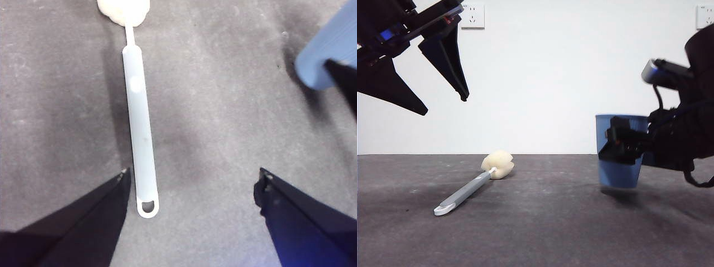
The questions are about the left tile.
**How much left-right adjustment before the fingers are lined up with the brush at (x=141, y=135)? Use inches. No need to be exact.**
Left 2 inches

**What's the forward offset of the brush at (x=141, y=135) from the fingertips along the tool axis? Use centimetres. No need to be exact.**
12 centimetres

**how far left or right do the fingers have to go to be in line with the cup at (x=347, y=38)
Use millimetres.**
Right 148 millimetres

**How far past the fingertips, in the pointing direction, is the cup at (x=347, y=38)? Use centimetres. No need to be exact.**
16 centimetres

